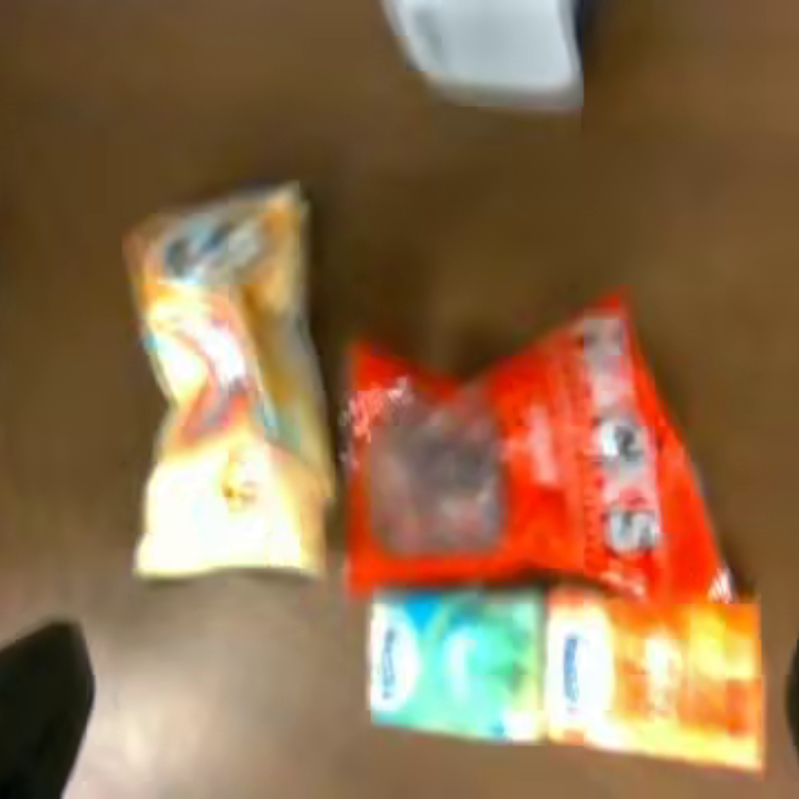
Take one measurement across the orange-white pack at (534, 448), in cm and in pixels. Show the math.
Physical span ≈ 13.8 cm
Edges: (349, 448), (684, 448)
Apparent span = 684 − 349 = 335 px
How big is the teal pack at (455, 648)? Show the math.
Physical span ≈ 5.3 cm
Edges: (453, 732), (457, 590)
Apparent span = √((457 − 453)² + (732 − 590)²) = 142 px
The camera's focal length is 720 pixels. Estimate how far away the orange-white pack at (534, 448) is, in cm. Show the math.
Distance = focal length × physical span ÷ apparent span = 720 × 13.8 ÷ 335 = 29.7 cm
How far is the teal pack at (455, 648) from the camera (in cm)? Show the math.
Distance = focal length × physical span ÷ apparent span = 720 × 5.3 ÷ 142 = 26.9 cm
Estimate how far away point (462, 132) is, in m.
0.376
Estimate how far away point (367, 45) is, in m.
0.419
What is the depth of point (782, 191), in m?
0.299
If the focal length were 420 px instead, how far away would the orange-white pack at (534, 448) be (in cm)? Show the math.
Distance = focal length × physical span ÷ apparent span = 420 × 13.8 ÷ 335 = 17.3 cm
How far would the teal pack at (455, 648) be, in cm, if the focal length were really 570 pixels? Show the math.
Distance = focal length × physical span ÷ apparent span = 570 × 5.3 ÷ 142 = 21.3 cm
